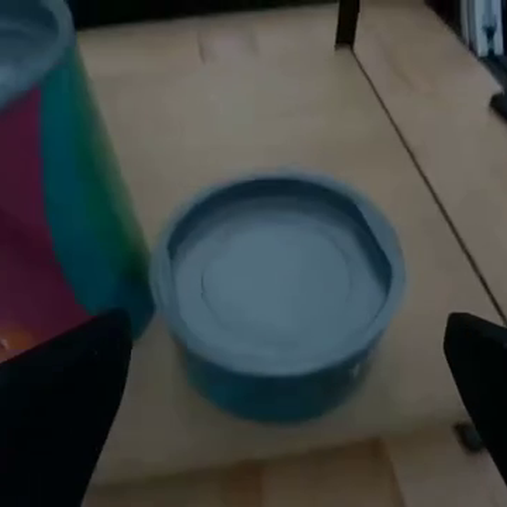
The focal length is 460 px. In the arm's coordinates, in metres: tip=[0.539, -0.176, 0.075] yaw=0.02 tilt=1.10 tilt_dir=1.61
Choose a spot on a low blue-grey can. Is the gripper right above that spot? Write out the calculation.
Low blue-grey can: pixel (276, 288)
Going straight down, the gripper lands at: (300, 340)
Gap right in the image ≈ -0.006 m
Gap up in the image ≈ 0.016 m
Image right, in the arm's axes = (cos(yaw), sin(yaw)) = (cos(0.02), sin(0.02)) = (1.000, 0.020)
Image up, in the arm's axes = (-sin(yaw), cos(yaw)) = (-0.020, 1.000)
Move = gap right × image right + gap up × image up = -0.006 × (1.000, 0.020) + 0.016 × (-0.020, 1.000) = (-0.006, 0.016) m
Target = tip + move = (0.539, -0.176) + (-0.006, 0.016) = (0.533, -0.160) m
Distance to move = √((-0.006)² + 0.016²) = 0.017 m
Lined up (within 0.02 m)? 0.017 < 0.02, so yes
